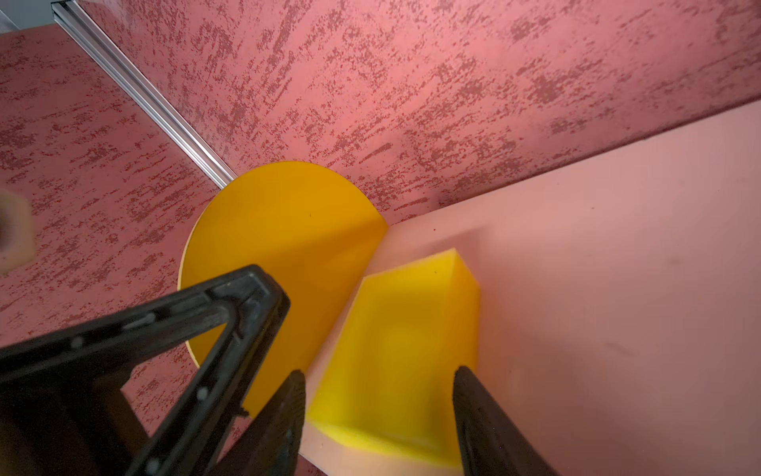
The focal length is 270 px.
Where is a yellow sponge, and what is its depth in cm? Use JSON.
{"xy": [381, 405], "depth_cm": 10.6}
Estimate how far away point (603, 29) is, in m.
0.198
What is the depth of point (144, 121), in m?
0.512
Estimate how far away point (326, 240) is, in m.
0.245
